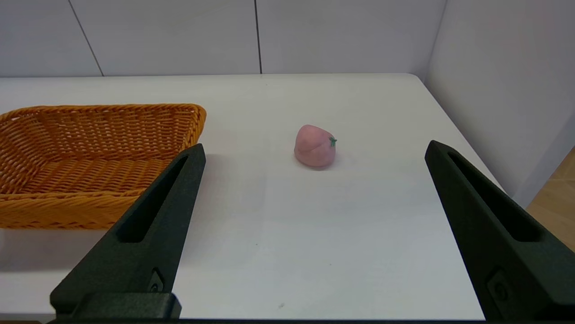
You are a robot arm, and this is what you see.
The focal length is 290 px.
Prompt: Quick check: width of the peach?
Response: 55 millimetres

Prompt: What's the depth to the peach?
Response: 374 millimetres

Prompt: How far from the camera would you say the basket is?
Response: 418 millimetres

